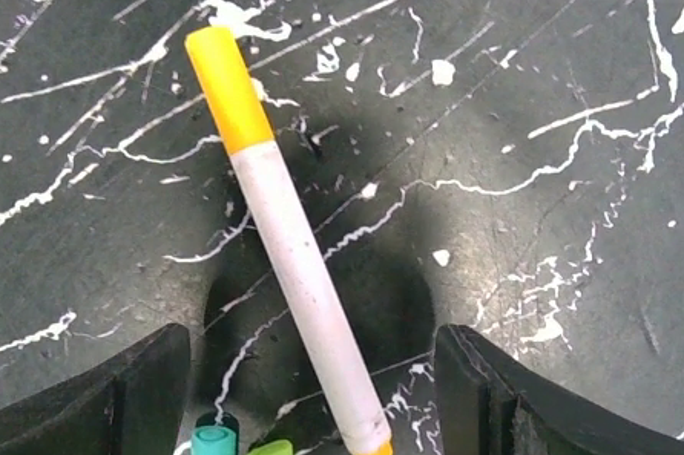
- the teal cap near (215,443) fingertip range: 4.5 centimeters
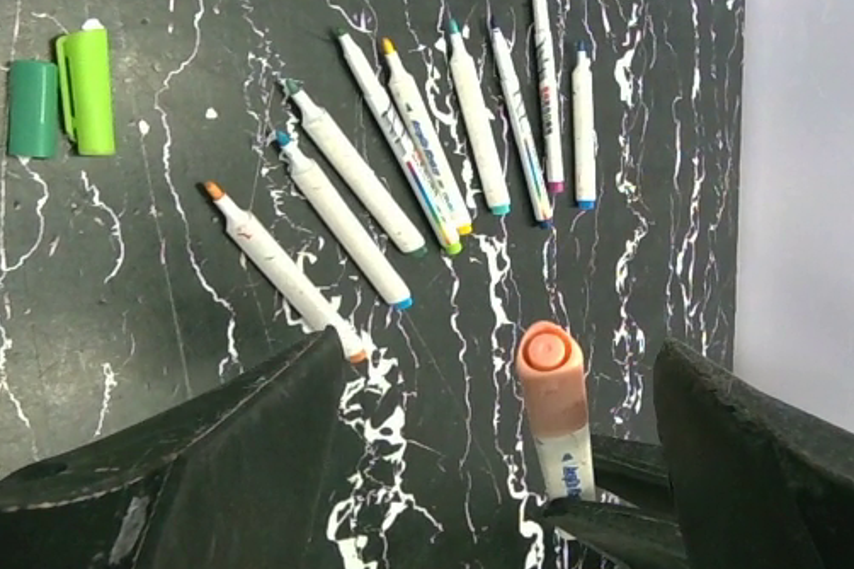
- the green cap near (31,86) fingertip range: 17.5 centimeters
